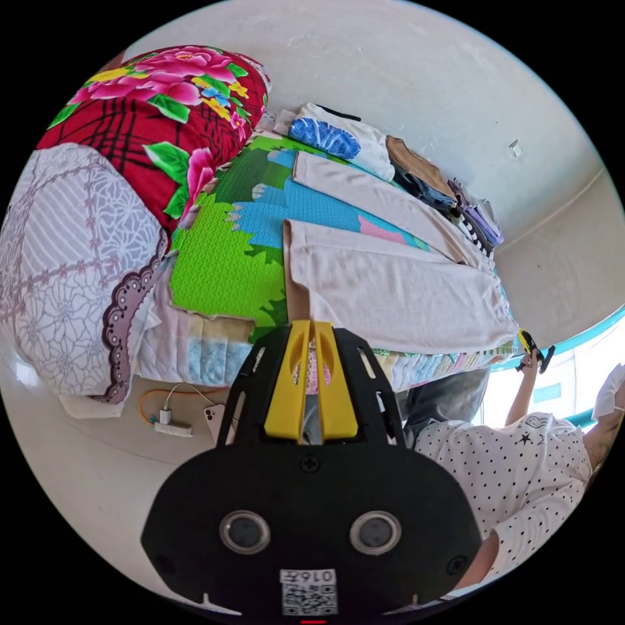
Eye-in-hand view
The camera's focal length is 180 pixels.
The difference in camera distance, point (244,344) minus point (374,410), is 0.128 m.
From the viewpoint of this photo, point (435,260) is 0.403 m away.
Point (325,391) lies at roughly 0.075 m from the camera.
In camera coordinates, point (401,440) has a depth of 0.055 m.
